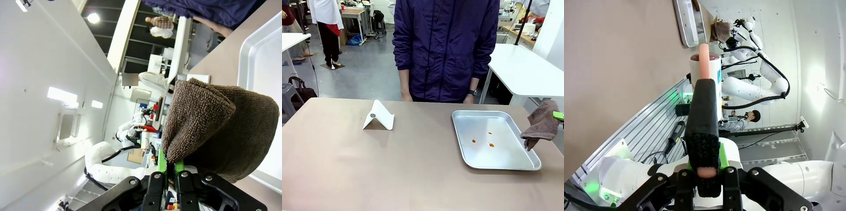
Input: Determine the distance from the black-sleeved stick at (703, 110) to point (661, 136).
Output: 71.7 cm.
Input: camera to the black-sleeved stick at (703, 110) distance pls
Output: 10.4 cm.
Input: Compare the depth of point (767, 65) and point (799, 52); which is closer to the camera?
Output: Point (767, 65).
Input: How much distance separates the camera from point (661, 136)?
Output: 77.1 cm.
